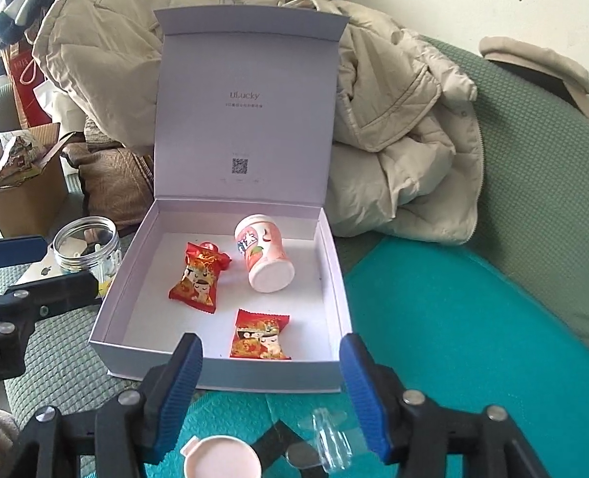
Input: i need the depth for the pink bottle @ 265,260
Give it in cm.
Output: 30.7 cm
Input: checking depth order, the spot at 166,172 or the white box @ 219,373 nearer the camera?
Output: the white box @ 219,373
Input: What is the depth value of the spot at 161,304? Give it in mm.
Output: 300 mm
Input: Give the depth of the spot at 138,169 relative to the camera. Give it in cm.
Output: 38.1 cm
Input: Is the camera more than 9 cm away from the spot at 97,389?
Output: yes
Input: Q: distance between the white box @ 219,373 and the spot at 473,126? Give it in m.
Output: 0.519 m
